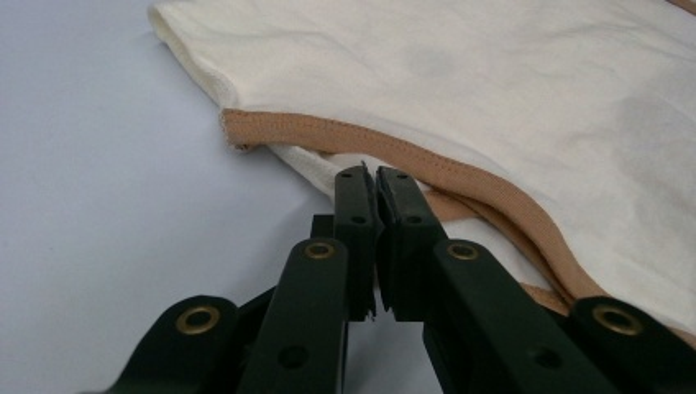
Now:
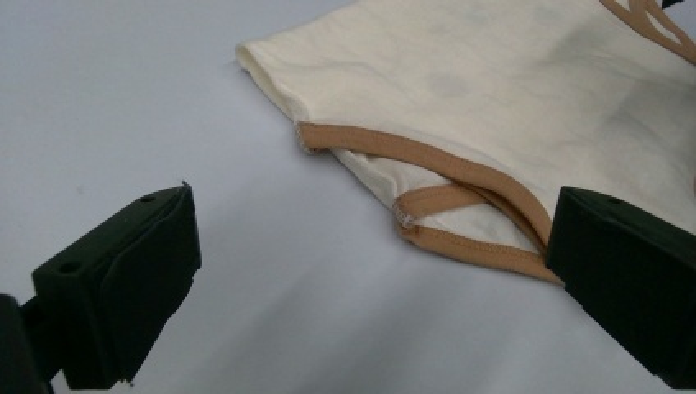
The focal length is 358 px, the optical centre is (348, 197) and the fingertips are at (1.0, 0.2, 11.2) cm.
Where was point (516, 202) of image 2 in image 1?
[517, 218]
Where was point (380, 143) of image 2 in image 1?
[335, 137]
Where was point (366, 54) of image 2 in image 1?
[326, 22]
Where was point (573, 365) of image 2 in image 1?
out of view
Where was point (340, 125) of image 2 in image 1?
[280, 112]
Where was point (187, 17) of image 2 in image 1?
out of view
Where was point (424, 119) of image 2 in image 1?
[397, 105]
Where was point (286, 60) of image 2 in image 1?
[214, 27]
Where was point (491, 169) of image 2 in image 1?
[485, 173]
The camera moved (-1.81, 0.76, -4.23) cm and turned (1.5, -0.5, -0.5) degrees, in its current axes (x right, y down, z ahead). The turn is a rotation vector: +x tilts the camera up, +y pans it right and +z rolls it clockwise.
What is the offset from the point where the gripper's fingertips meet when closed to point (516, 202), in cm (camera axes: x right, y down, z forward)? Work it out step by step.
Match in image 1: (517, 218)
Lens distortion: small
With the camera's turn undone = (517, 218) rotated by (-1.5, 0.5, 0.5) degrees = (521, 229)
Disparity in y = 229 - 202 = 27 px
Pixels from centre = 229 - 197 = 32 px
Depth = (focal length * move down - pixels from centre * move ahead) / disparity = (358 * 0.76 - 32 * (-4.23)) / 27 = (272.08 - (-135.36)) / 27 = 407.44 / 27 = 15.1 cm
Right of the camera = (x - centre x) * depth / focal length = (516 - 348) * 15.1 / 358 = 7.1 cm
Down from the camera = (y - centre y) * depth / focal length = (202 - 197) * 15.1 / 358 = 0.2 cm
From the fingertips = (right, down, depth) - fingertips = (7.1, 0.2, 15.1) - (1.0, 0.2, 11.2) = (6.1, 0.0, 3.9) cm
Between the fingers? no
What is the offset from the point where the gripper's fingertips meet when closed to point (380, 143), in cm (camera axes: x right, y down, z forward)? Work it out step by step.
Match in image 1: (335, 137)
Lens distortion: small
With the camera's turn undone = (335, 137) rotated by (-1.5, 0.5, 0.5) degrees = (339, 147)
Disparity in x = 339 - 380 = -41 px
Pixels from centre = 339 - 348 = -9 px
Depth = (focal length * move right - pixels from centre * move ahead) / disparity = (358 * (-1.81) - (-9) * (-4.23)) / (-41) = (-647.98 - 38.07) / (-41) = -686.05 / (-41) = 16.7 cm
Right of the camera = (x - centre x) * depth / focal length = (380 - 348) * 16.7 / 358 = 1.5 cm
Down from the camera = (y - centre y) * depth / focal length = (143 - 197) * 16.7 / 358 = -2.5 cm
From the fingertips = (right, down, depth) - fingertips = (1.5, -2.5, 16.7) - (1.0, 0.2, 11.2) = (0.5, -2.7, 5.5) cm
Between the fingers? no
